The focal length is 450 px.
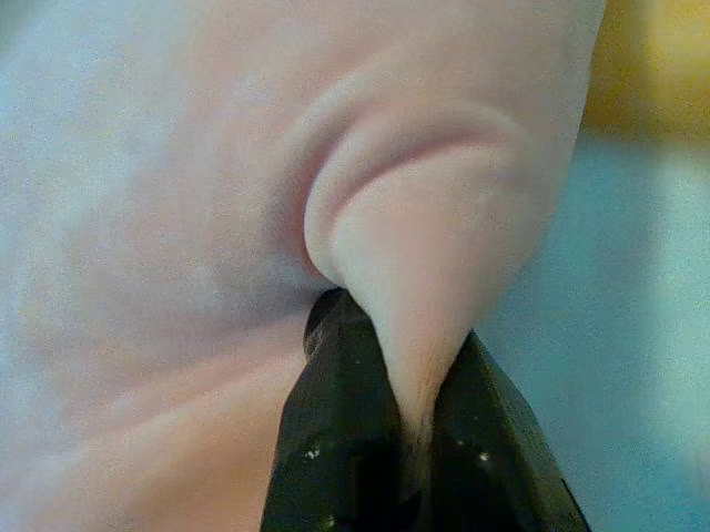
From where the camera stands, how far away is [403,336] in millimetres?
66

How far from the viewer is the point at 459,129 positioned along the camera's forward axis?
78 millimetres

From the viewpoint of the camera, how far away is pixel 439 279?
67mm

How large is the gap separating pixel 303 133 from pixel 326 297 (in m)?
0.03

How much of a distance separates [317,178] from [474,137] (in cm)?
2.8

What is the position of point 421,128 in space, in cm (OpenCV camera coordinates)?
(1.2, -2.3, 7.7)

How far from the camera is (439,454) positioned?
2.41 inches

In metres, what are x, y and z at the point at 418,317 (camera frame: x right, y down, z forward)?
(0.010, 0.008, 0.066)

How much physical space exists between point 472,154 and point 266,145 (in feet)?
0.13

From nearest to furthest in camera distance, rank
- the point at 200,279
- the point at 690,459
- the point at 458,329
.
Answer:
1. the point at 458,329
2. the point at 200,279
3. the point at 690,459

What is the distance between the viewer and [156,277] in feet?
0.35

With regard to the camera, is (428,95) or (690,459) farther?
(690,459)

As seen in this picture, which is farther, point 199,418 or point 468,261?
point 199,418

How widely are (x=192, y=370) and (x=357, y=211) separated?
0.07m

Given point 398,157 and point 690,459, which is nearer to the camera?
point 398,157

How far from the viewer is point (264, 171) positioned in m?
0.09

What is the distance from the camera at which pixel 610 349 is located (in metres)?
0.14

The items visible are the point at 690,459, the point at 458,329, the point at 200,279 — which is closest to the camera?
the point at 458,329

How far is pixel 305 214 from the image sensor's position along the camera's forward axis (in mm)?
81

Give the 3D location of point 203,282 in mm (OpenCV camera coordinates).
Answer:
(-34, 4, 102)

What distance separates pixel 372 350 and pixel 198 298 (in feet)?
0.18

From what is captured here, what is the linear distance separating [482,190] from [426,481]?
1.81 inches

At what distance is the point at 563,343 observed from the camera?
148 millimetres
